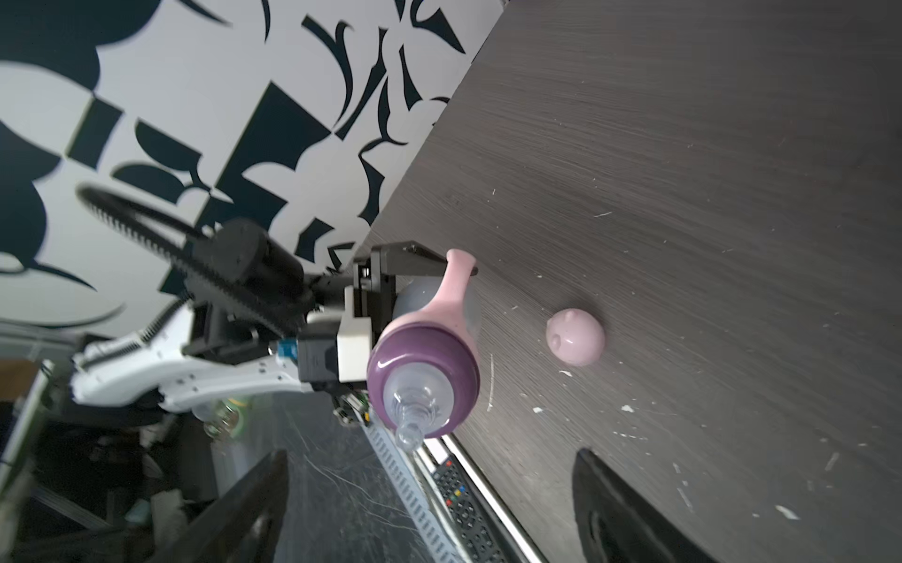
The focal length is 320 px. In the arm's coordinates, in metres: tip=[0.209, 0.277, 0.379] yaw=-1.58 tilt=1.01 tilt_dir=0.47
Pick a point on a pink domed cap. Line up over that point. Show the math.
Pink domed cap: at (575, 343)
Spot straight below the gripper: (619, 435)
Gap right in the image ≈ -0.022 m
Gap up in the image ≈ 0.095 m
Image right, in the arm's axes = (cos(yaw), sin(yaw)) = (cos(-1.58), sin(-1.58)) = (-0.009, -1.000)
Image up, in the arm's axes = (-sin(yaw), cos(yaw)) = (1.000, -0.009)
Move = gap right * image right + gap up * image up = -0.022 * (-0.009, -1.000) + 0.095 * (1.000, -0.009) = (0.095, 0.021) m
New position = tip + move = (0.209, 0.277) + (0.095, 0.021) = (0.304, 0.298) m
Length of the move = sqrt(0.095^2 + 0.021^2) = 0.097 m
Lined up before moving (within 0.02 m)? 0.097 >= 0.02, so no
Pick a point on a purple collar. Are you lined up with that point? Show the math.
Purple collar: at (423, 355)
Spot straight below the gripper: (619, 435)
Gap right in the image ≈ -0.040 m
Gap up in the image ≈ 0.041 m
Image right, in the arm's axes = (cos(yaw), sin(yaw)) = (cos(-1.58), sin(-1.58)) = (-0.009, -1.000)
Image up, in the arm's axes = (-sin(yaw), cos(yaw)) = (1.000, -0.009)
Move = gap right * image right + gap up * image up = -0.040 * (-0.009, -1.000) + 0.041 * (1.000, -0.009) = (0.041, 0.040) m
New position = tip + move = (0.209, 0.277) + (0.041, 0.040) = (0.250, 0.317) m
Length of the move = sqrt(0.041^2 + 0.040^2) = 0.057 m
Lined up (within 0.02 m)? 0.057 >= 0.02, so no
